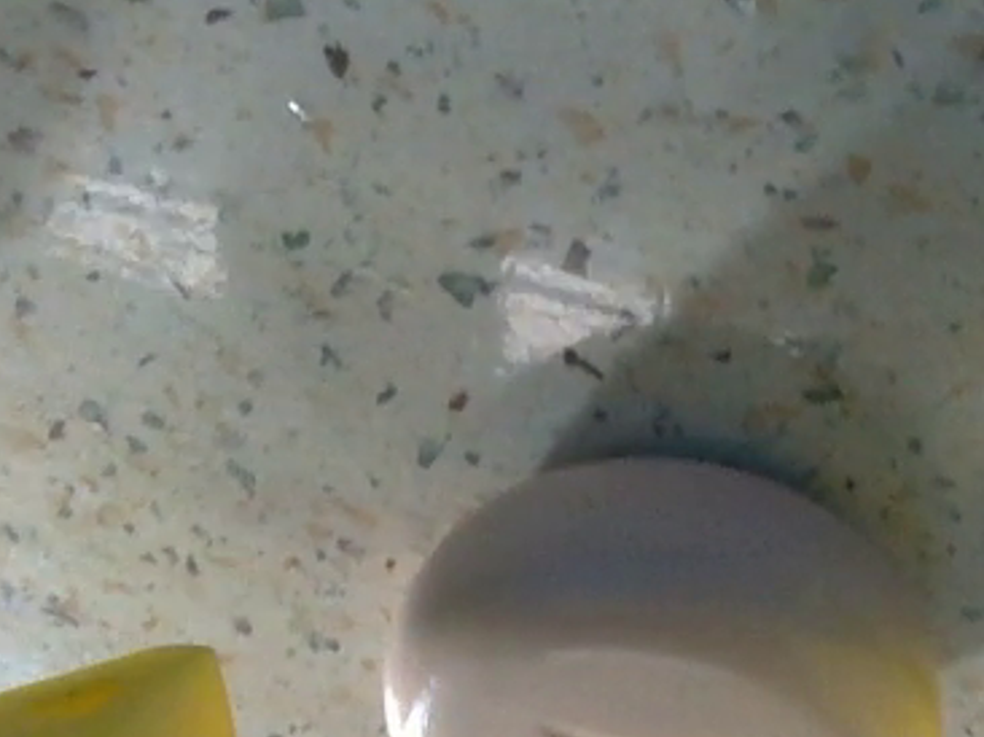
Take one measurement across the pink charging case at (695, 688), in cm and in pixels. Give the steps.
Actual span ≈ 4.7 cm
Opposite edges: (385, 688), (936, 688)
Apparent span = 936 − 385 = 551 px
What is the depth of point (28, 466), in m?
0.105
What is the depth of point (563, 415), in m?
0.094
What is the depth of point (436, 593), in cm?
8.7
